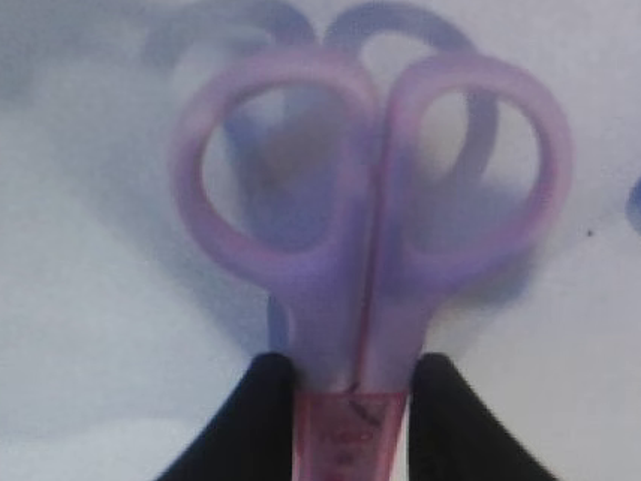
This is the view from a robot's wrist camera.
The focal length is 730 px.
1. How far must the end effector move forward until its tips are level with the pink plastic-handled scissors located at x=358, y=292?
roughly 1.0 centimetres
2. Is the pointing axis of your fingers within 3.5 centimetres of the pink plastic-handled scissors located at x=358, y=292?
yes
